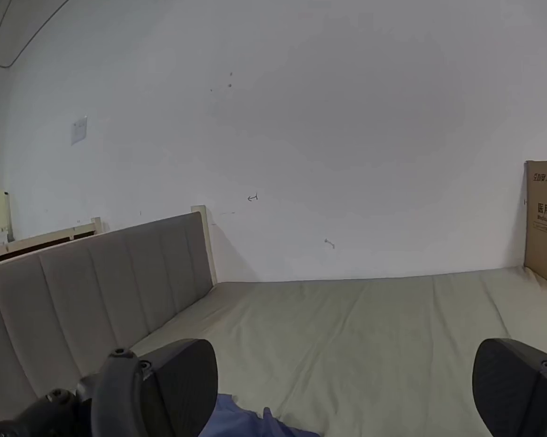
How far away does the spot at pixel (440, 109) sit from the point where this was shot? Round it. 90 centimetres
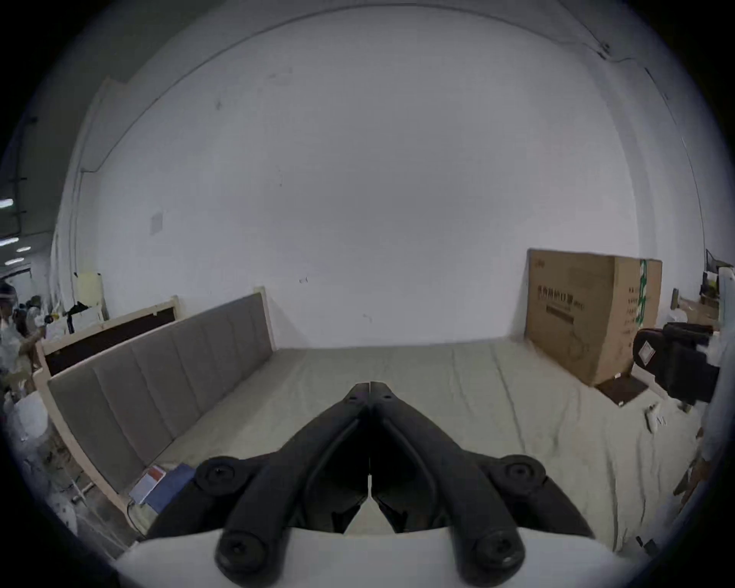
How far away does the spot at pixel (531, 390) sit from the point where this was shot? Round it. 59 centimetres
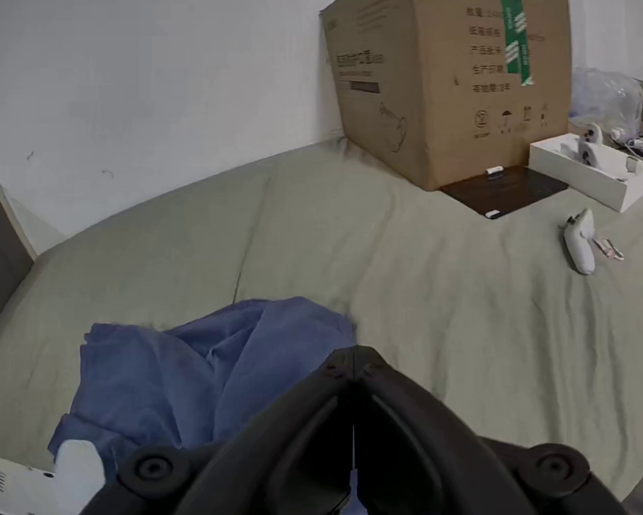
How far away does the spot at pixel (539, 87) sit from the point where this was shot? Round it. 48 centimetres
